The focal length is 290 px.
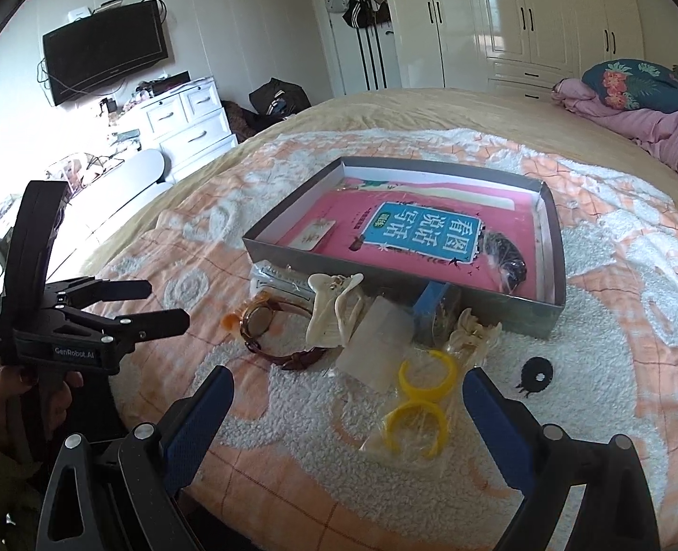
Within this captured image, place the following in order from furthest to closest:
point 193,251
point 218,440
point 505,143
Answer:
1. point 505,143
2. point 193,251
3. point 218,440

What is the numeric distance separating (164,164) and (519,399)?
157.8 centimetres

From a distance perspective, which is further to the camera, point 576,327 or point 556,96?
point 556,96

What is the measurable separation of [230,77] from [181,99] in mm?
777

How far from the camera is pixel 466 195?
346mm

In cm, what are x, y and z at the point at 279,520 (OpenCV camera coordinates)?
(-3.8, 14.7, 12.7)

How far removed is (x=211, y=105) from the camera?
1359 mm

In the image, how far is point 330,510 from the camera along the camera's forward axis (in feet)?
0.415

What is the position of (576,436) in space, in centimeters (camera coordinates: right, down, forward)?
(15.0, 9.9, 11.5)

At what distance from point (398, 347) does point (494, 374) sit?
0.240ft

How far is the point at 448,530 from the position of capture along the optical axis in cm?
10.2

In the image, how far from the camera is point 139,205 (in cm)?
109.4

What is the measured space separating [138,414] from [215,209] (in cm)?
34.7

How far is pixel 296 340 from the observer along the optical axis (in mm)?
228

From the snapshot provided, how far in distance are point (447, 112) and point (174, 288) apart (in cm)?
90.3

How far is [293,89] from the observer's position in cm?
199.8

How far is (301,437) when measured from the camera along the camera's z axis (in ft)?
0.537

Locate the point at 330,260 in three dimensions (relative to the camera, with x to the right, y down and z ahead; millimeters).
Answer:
(-7, -12, 243)

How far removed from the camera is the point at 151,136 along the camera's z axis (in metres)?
1.103

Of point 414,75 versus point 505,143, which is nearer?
point 505,143

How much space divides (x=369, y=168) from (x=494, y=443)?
40.5cm

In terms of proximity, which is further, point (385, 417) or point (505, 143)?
point (505, 143)

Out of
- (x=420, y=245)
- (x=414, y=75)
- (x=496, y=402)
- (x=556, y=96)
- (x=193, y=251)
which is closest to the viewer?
(x=496, y=402)
